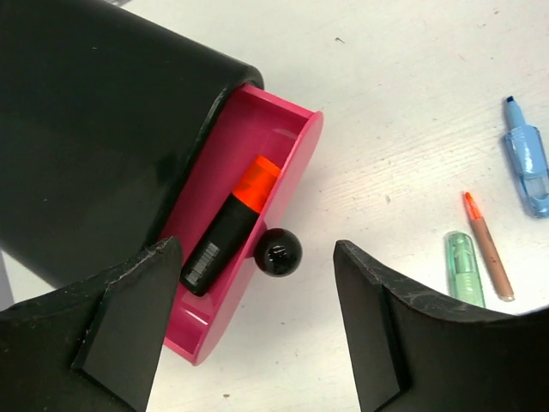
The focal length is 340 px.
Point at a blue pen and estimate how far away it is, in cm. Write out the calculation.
Pixel: (523, 139)
Edge pixels: (510, 97), (545, 218)
Apparent size = sqrt((545 - 510)^2 + (218 - 97)^2) = 126 px
Real size ≈ 11.6 cm
Distance = focal length * real size / apparent size = 340 * 11.6 / 126 = 31.3 cm
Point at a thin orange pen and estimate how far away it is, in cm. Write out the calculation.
Pixel: (502, 285)
Edge pixels: (465, 193), (508, 301)
Apparent size = sqrt((508 - 465)^2 + (301 - 193)^2) = 116 px
Real size ≈ 10.7 cm
Distance = focal length * real size / apparent size = 340 * 10.7 / 116 = 31.4 cm
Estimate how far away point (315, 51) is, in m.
0.366
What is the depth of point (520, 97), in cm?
31.8
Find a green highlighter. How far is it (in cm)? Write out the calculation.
Pixel: (466, 287)
Edge pixels: (449, 272), (477, 267)
Apparent size = sqrt((477 - 449)^2 + (272 - 267)^2) = 28 px
Real size ≈ 2.5 cm
Distance = focal length * real size / apparent size = 340 * 2.5 / 28 = 30.4 cm
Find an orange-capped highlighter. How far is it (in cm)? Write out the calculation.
Pixel: (227, 232)
Edge pixels: (189, 289), (273, 164)
Apparent size = sqrt((273 - 189)^2 + (289 - 164)^2) = 151 px
Real size ≈ 10.0 cm
Distance = focal length * real size / apparent size = 340 * 10.0 / 151 = 22.5 cm
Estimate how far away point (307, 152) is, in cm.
22.6
